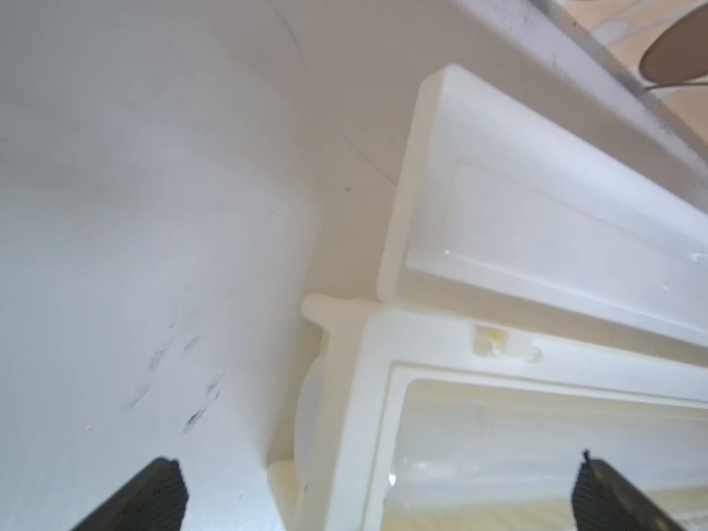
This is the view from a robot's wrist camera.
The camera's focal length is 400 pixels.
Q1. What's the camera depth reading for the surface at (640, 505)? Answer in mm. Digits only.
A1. 75

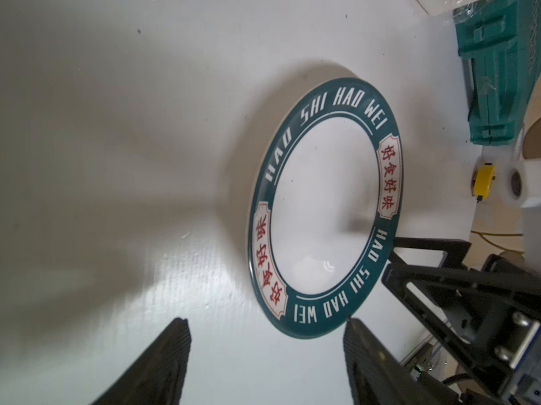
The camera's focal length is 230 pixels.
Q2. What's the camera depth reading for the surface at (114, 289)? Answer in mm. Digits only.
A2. 101

